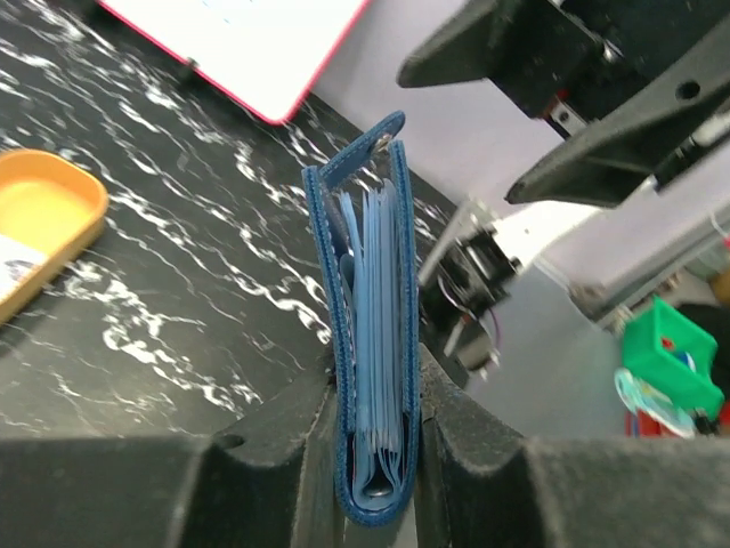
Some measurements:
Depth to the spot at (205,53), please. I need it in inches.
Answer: 27.1
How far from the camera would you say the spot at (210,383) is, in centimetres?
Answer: 48.6
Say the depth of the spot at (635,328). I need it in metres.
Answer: 0.829
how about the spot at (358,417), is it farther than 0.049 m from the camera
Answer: yes
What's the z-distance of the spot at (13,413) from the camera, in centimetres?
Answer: 40.1
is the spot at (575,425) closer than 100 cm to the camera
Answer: yes
